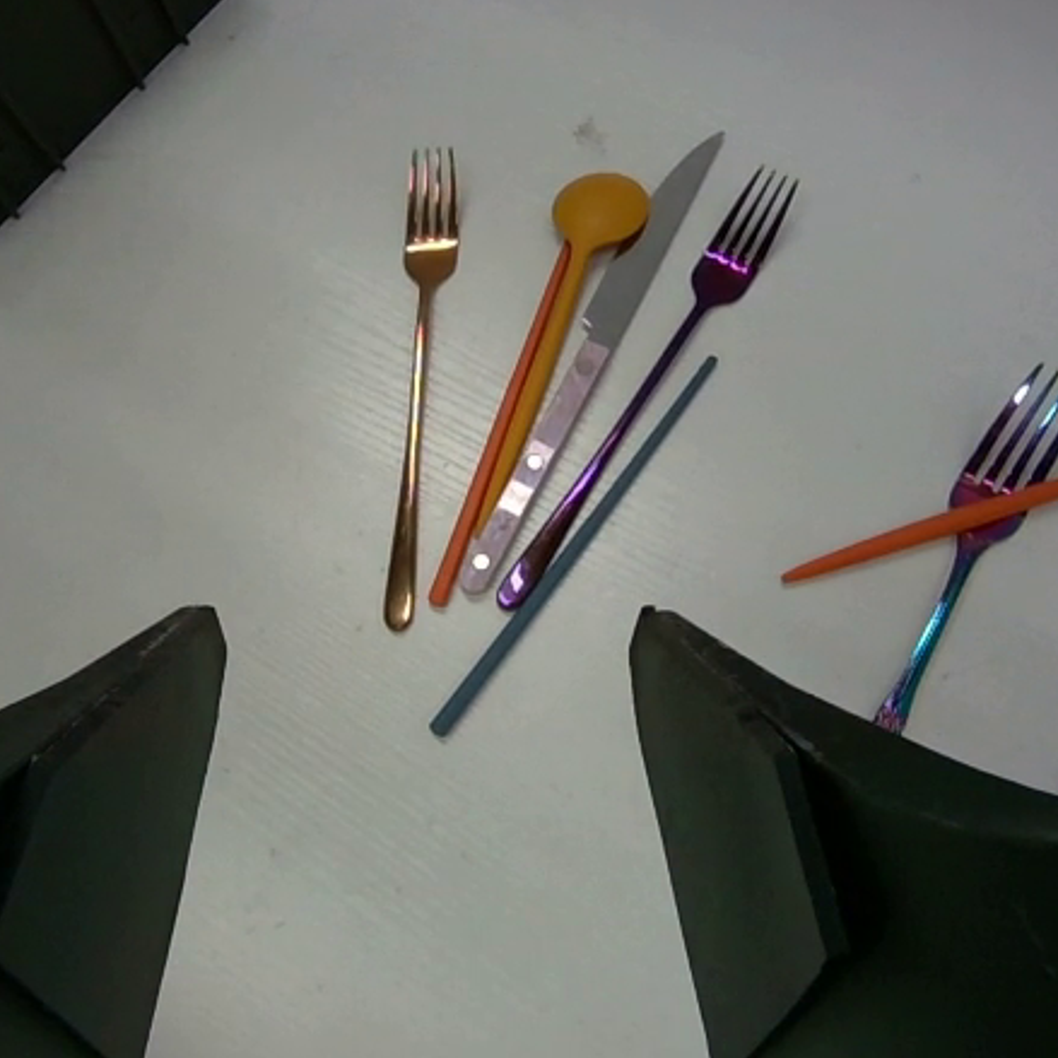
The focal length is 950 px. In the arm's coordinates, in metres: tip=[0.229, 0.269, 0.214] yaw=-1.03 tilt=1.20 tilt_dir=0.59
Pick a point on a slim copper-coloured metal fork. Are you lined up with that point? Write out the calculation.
Slim copper-coloured metal fork: at (432, 247)
Spot straight below the gripper: (506, 749)
Offset right in the image ≈ -0.024 m
Offset up in the image ≈ 0.215 m
Image right, in the arm's axes = (cos(yaw), sin(yaw)) = (cos(-1.03), sin(-1.03)) = (0.515, -0.857)
Image up, in the arm's axes = (-sin(yaw), cos(yaw)) = (0.857, 0.515)
Move = offset right × image right + offset up × image up = -0.024 × (0.515, -0.857) + 0.215 × (0.857, 0.515) = (0.172, 0.131) m
Goal = tip + move = (0.229, 0.269) + (0.172, 0.131) = (0.401, 0.400) m
Length of the move = √(0.172² + 0.131²) = 0.216 m
Lined up (within 0.02 m)? 0.216 ≥ 0.02, so no
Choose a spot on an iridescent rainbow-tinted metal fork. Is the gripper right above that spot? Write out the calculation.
Iridescent rainbow-tinted metal fork: at (1003, 475)
Spot straight below the gripper: (506, 749)
Offset right in the image ≈ 0.190 m
Offset up in the image ≈ 0.096 m
Image right, in the arm's axes = (cos(yaw), sin(yaw)) = (cos(-1.03), sin(-1.03)) = (0.515, -0.857)
Image up, in the arm's axes = (-sin(yaw), cos(yaw)) = (0.857, 0.515)
Move = offset right × image right + offset up × image up = 0.190 × (0.515, -0.857) + 0.096 × (0.857, 0.515) = (0.180, -0.113) m
Goal = tip + move = (0.229, 0.269) + (0.180, -0.113) = (0.409, 0.156) m
Length of the move = √(0.180² + (-0.113)²) = 0.213 m
Lined up (within 0.02 m)? 0.213 ≥ 0.02, so no
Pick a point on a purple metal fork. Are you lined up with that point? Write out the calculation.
Purple metal fork: at (731, 261)
Spot straight below the gripper: (506, 749)
Offset right in the image ≈ 0.101 m
Offset up in the image ≈ 0.196 m
Image right, in the arm's axes = (cos(yaw), sin(yaw)) = (cos(-1.03), sin(-1.03)) = (0.515, -0.857)
Image up, in the arm's axes = (-sin(yaw), cos(yaw)) = (0.857, 0.515)
Move = offset right × image right + offset up × image up = 0.101 × (0.515, -0.857) + 0.196 × (0.857, 0.515) = (0.220, 0.014) m
Goal = tip + move = (0.229, 0.269) + (0.220, 0.014) = (0.449, 0.283) m
Length of the move = √(0.220² + 0.014²) = 0.220 m
Lined up (within 0.02 m)? 0.220 ≥ 0.02, so no
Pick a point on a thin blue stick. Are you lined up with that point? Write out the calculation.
Thin blue stick: at (454, 712)
Spot straight below the gripper: (506, 749)
Offset right in the image ≈ -0.018 m
Offset up in the image ≈ 0.014 m
Image right, in the arm's axes = (cos(yaw), sin(yaw)) = (cos(-1.03), sin(-1.03)) = (0.515, -0.857)
Image up, in the arm's axes = (-sin(yaw), cos(yaw)) = (0.857, 0.515)
Move = offset right × image right + offset up × image up = -0.018 × (0.515, -0.857) + 0.014 × (0.857, 0.515) = (0.003, 0.023) m
Goal = tip + move = (0.229, 0.269) + (0.003, 0.023) = (0.232, 0.292) m
Length of the move = √(0.003² + 0.023²) = 0.023 m
Lined up (within 0.02 m)? 0.023 ≥ 0.02, so no
